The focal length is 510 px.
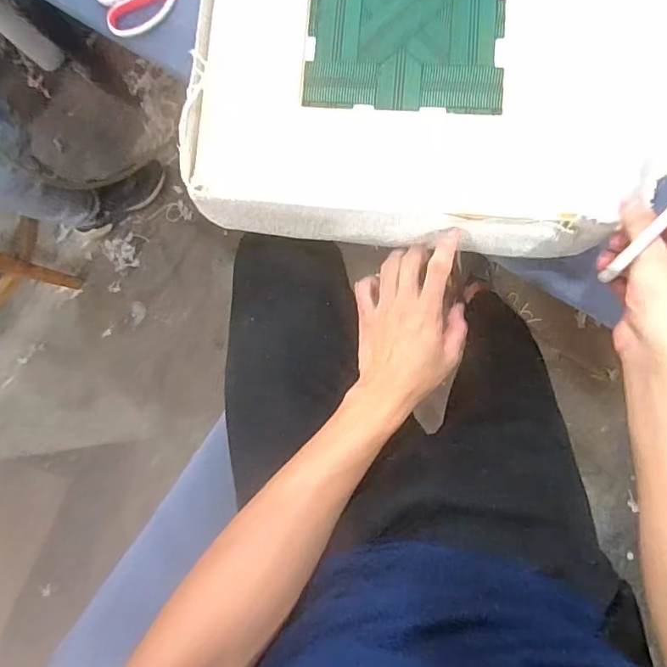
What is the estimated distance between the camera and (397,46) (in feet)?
1.670

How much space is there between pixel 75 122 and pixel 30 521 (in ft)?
3.761

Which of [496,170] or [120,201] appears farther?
[120,201]

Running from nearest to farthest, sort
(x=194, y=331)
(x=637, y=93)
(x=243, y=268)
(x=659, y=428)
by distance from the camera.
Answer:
(x=659, y=428) → (x=637, y=93) → (x=243, y=268) → (x=194, y=331)

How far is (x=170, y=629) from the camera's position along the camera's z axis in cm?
36.1

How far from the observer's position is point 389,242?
20.28 inches

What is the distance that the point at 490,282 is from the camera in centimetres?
115.9

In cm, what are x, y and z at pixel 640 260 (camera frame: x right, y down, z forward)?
(24.3, -5.9, 38.5)

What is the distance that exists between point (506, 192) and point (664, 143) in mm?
141

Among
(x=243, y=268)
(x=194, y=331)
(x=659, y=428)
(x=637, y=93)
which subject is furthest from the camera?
(x=194, y=331)

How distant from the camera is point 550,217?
463 mm

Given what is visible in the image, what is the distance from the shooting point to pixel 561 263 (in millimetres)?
515

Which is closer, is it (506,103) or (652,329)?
(652,329)

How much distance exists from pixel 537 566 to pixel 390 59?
1.642 ft

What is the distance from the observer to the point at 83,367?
4.715 ft

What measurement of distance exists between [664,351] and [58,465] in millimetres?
1448

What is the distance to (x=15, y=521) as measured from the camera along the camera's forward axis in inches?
55.03

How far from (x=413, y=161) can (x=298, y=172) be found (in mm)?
116

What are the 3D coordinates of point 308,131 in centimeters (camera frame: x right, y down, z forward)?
(-2.4, -20.9, 51.1)

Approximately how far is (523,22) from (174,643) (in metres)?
0.614

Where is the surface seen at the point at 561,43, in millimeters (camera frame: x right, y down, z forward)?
(230, -293, 480)

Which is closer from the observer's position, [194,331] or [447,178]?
[447,178]

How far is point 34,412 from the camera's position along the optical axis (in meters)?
1.454
